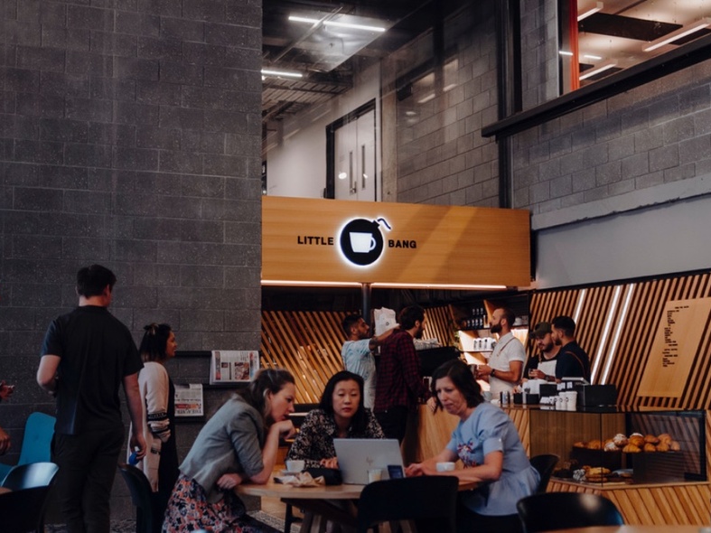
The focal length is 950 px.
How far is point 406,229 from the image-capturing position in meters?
10.1

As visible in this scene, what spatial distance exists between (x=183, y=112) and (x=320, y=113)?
3799mm

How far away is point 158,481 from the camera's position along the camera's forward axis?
5.81m

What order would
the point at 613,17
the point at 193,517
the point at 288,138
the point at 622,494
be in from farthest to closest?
the point at 288,138 → the point at 613,17 → the point at 622,494 → the point at 193,517

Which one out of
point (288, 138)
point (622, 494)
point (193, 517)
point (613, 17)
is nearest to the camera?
point (193, 517)

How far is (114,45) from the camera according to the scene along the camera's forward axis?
7.87 meters

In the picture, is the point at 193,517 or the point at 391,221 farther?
the point at 391,221

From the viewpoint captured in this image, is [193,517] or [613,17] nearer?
[193,517]

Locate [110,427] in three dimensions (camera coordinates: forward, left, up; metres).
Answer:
(4.89, 1.27, -0.84)

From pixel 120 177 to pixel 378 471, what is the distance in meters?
4.33

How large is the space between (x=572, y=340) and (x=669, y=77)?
2860mm

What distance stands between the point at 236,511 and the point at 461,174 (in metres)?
7.96

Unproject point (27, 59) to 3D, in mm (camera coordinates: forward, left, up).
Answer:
(7566, 2630, 1663)

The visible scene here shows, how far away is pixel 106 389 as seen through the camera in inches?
193

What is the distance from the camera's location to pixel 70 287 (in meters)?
7.52

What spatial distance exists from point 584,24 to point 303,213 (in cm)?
363

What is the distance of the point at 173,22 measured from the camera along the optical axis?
8072 millimetres

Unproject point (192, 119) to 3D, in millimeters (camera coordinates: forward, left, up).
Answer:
(8089, 1392, 1257)

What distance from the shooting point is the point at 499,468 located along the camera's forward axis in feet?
14.0

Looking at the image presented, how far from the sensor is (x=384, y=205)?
10.1m

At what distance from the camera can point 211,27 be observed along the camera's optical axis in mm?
8208

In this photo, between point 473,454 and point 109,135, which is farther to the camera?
point 109,135

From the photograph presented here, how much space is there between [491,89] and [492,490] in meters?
7.63
